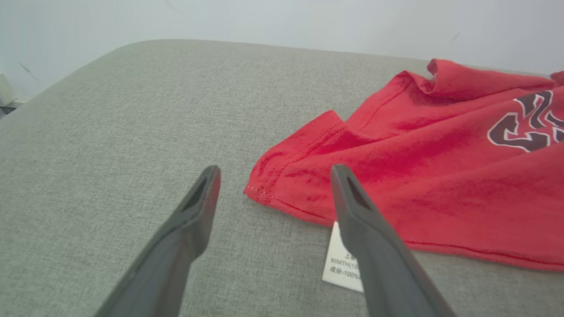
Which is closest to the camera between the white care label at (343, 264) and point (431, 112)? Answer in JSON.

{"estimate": "white care label at (343, 264)"}

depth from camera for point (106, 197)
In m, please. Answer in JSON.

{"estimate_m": 0.183}

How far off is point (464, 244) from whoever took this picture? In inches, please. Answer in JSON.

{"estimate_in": 6.3}

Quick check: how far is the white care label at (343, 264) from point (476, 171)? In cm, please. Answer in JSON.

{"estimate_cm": 11.5}

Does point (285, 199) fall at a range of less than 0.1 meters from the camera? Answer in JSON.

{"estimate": false}

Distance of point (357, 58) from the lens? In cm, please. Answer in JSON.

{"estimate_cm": 37.9}

